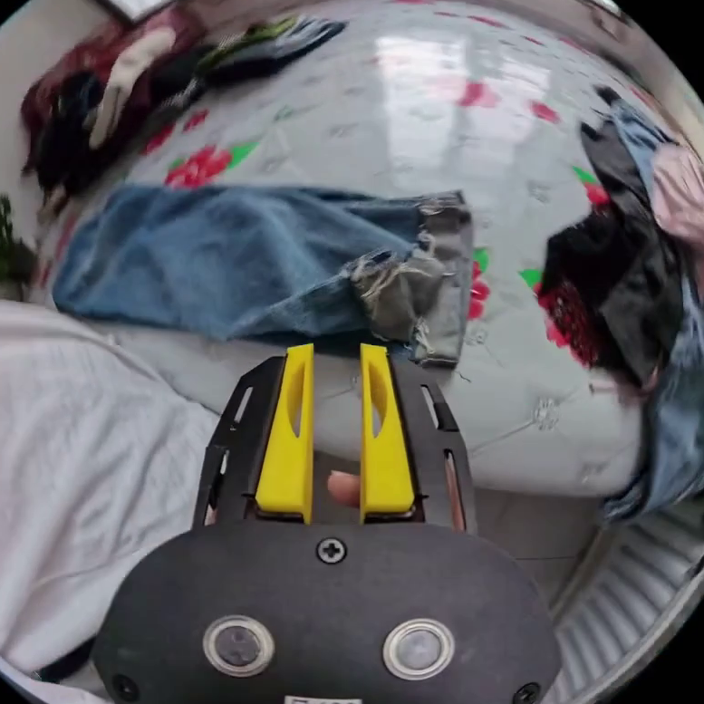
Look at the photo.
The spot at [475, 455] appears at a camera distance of 23.0 cm.
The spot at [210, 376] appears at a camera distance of 28.7 cm.
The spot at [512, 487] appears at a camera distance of 22.4 cm.
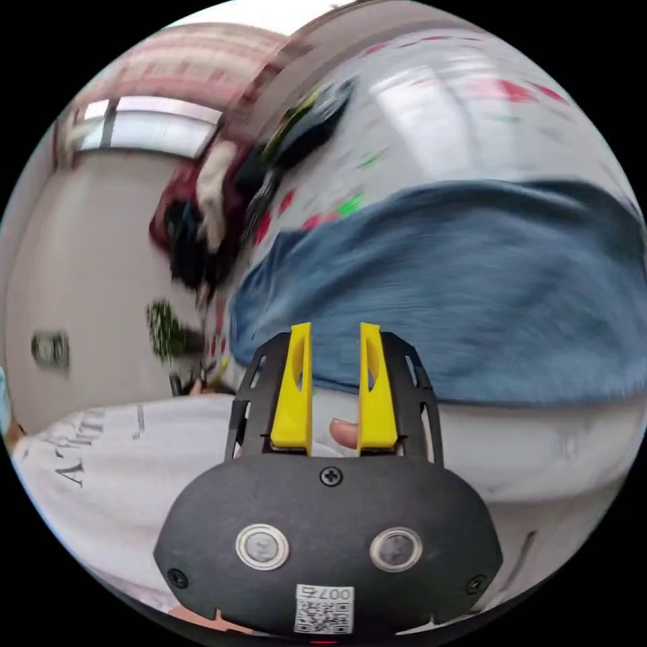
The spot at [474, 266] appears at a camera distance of 13.7 cm.
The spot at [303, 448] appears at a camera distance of 5.9 cm.
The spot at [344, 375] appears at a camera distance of 23.9 cm.
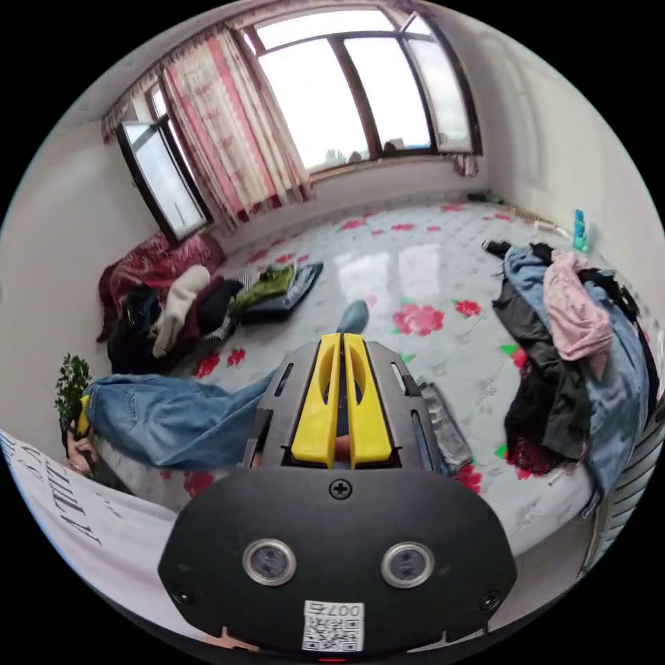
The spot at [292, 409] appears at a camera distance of 7.3 cm.
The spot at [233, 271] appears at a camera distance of 127.4 cm.
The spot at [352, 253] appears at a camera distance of 88.2 cm.
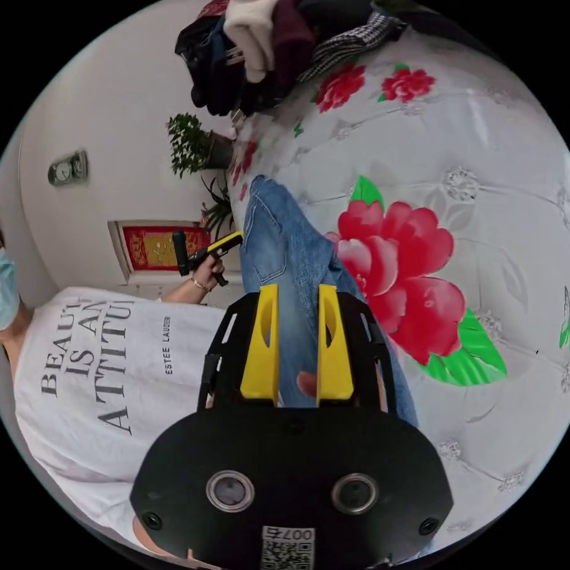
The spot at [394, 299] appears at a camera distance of 15.8 cm.
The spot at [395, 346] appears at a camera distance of 15.2 cm.
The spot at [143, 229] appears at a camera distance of 143.6 cm.
